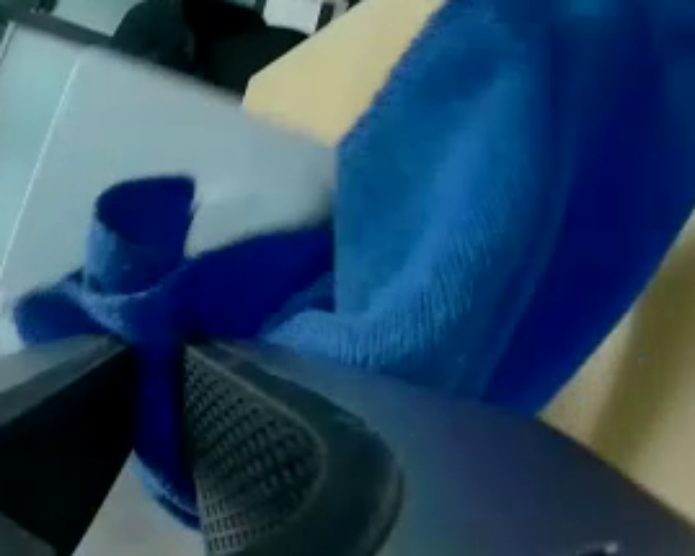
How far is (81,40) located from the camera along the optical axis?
178.1 centimetres

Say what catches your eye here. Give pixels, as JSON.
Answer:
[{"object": "cloth", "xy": [512, 171]}]

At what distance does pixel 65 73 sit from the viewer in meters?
1.780

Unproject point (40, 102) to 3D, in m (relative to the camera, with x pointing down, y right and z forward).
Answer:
(-1.026, -1.851, 1.734)

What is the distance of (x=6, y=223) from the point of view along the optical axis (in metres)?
1.799

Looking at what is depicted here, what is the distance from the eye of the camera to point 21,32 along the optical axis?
5.047 ft

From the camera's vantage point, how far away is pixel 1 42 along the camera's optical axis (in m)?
1.498

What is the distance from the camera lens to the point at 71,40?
5.721 ft

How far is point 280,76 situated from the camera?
2.236ft

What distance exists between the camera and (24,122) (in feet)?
5.618
